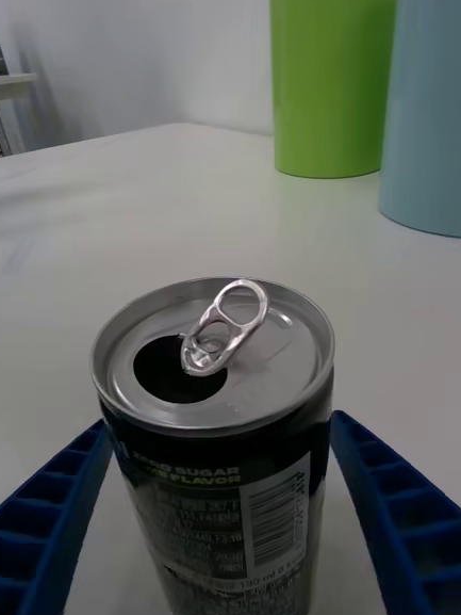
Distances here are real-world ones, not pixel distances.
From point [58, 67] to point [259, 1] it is 1180 mm.
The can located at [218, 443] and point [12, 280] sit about 332 mm from each other.
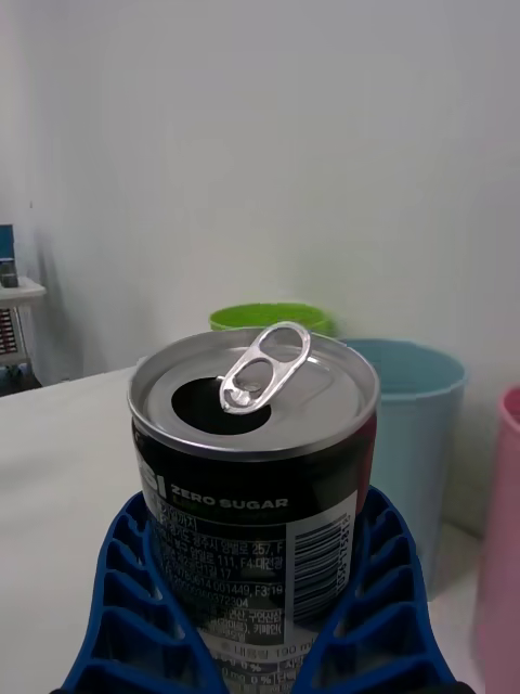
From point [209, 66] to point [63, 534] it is 732 mm.
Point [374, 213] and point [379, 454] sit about 307 mm from each other.
